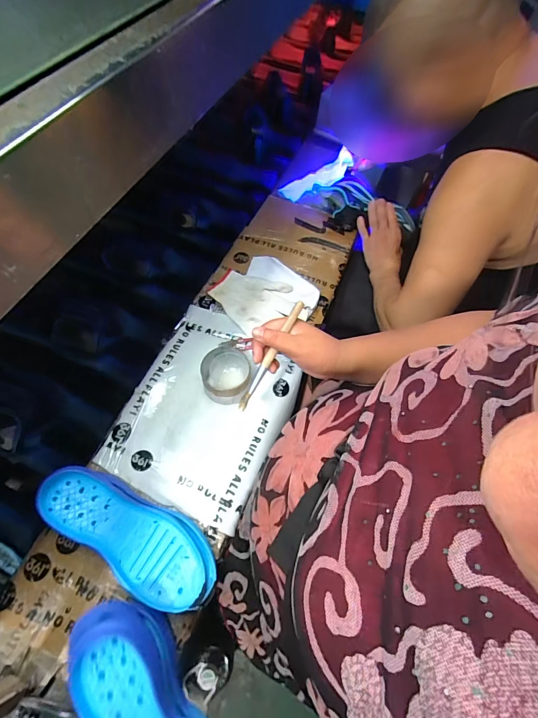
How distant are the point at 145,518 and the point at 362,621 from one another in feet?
1.169

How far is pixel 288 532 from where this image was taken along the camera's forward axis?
1.181ft

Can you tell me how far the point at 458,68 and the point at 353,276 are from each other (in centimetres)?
39.8

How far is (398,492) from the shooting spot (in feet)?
0.766

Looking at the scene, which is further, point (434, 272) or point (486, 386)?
point (434, 272)

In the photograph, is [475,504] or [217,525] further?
[217,525]

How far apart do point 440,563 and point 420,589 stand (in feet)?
0.055

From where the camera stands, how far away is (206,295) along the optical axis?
2.336ft

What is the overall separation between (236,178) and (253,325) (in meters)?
0.564

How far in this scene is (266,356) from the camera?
1.454 feet

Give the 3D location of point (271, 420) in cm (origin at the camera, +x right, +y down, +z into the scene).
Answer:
(0.4, 10.4, 59.4)

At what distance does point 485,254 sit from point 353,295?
28.0cm

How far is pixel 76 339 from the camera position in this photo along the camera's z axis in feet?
2.165

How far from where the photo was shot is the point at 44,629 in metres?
0.449

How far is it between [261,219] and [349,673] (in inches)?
32.08

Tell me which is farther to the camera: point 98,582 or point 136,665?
point 98,582

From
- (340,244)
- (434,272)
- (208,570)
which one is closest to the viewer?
(208,570)

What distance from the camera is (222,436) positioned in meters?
0.584

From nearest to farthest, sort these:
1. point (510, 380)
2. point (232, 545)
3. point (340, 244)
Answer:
point (510, 380), point (232, 545), point (340, 244)

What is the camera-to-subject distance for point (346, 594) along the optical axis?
21.9 centimetres

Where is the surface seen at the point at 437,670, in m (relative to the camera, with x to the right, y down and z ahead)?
(0.075, 0.138, 0.156)

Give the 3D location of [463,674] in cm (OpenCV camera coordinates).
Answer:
(8.2, 13.3, 14.9)

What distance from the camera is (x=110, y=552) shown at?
453mm
